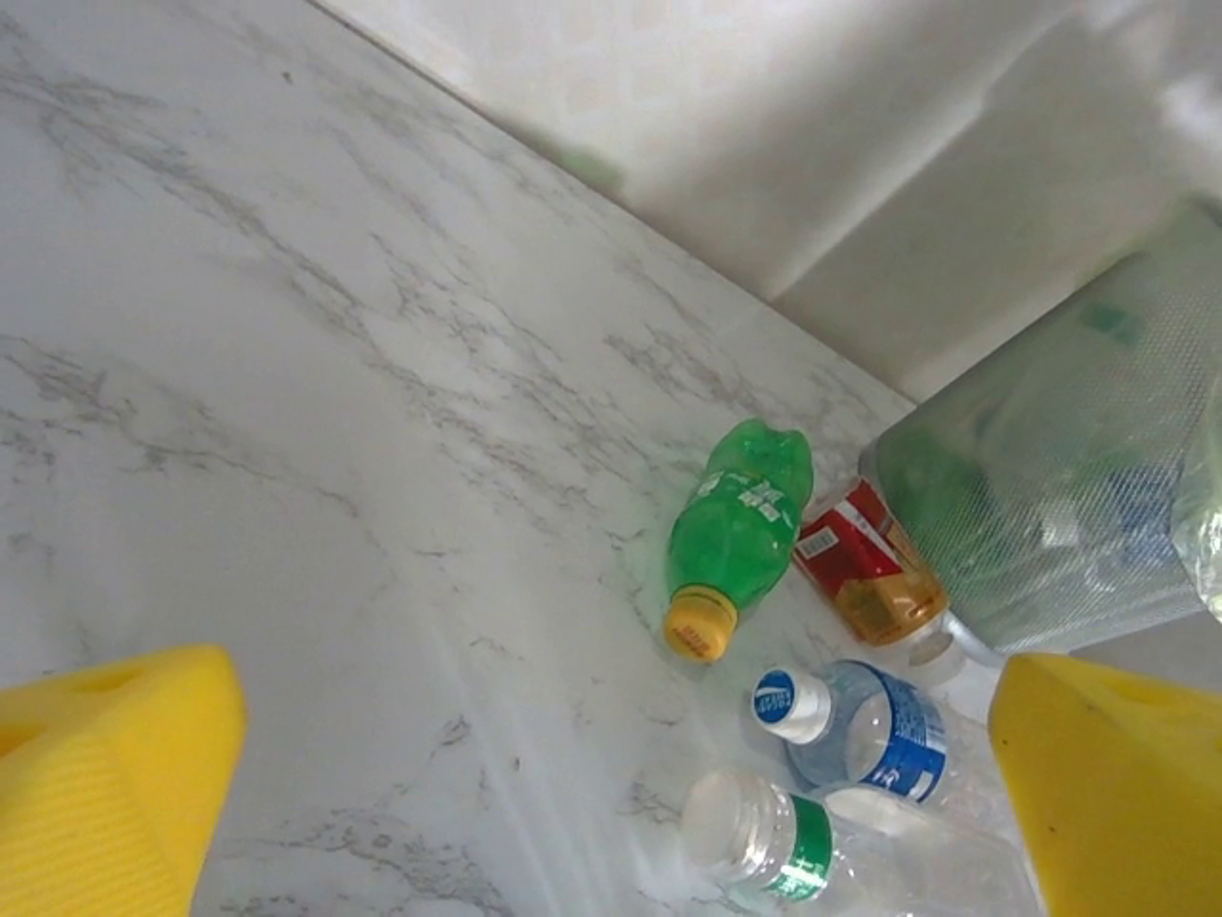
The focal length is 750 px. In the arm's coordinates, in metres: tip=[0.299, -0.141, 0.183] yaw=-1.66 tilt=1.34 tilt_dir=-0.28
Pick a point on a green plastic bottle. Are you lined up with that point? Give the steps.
Green plastic bottle: at (736, 526)
Going straight down, the gripper lands at: (202, 913)
Gap right in the image ≈ 0.167 m
Gap up in the image ≈ 0.180 m
Image right, in the arm's axes = (cos(yaw), sin(yaw)) = (cos(-1.66), sin(-1.66)) = (-0.089, -0.996)
Image up, in the arm's axes = (-sin(yaw), cos(yaw)) = (0.996, -0.089)
Move = gap right · image right + gap up · image up = 0.167 · (-0.089, -0.996) + 0.180 · (0.996, -0.089) = (0.164, -0.182) m
Goal = tip + move = (0.299, -0.141) + (0.164, -0.182) = (0.463, -0.323) m
Distance to move = √(0.164² + (-0.182)²) = 0.245 m
Lined up (within 0.02 m)? 0.245 ≥ 0.02, so no
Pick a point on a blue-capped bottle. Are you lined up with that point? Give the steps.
Blue-capped bottle: at (854, 725)
Going straight down, the gripper lands at: (202, 913)
Gap right in the image ≈ 0.237 m
Gap up in the image ≈ 0.103 m
Image right, in the arm's axes = (cos(yaw), sin(yaw)) = (cos(-1.66), sin(-1.66)) = (-0.089, -0.996)
Image up, in the arm's axes = (-sin(yaw), cos(yaw)) = (0.996, -0.089)
Move = gap right · image right + gap up · image up = 0.237 · (-0.089, -0.996) + 0.103 · (0.996, -0.089) = (0.081, -0.245) m
Goal = tip + move = (0.299, -0.141) + (0.081, -0.245) = (0.380, -0.386) m
Distance to move = √(0.081² + (-0.245)²) = 0.258 m
Lined up (within 0.02 m)? 0.258 ≥ 0.02, so no
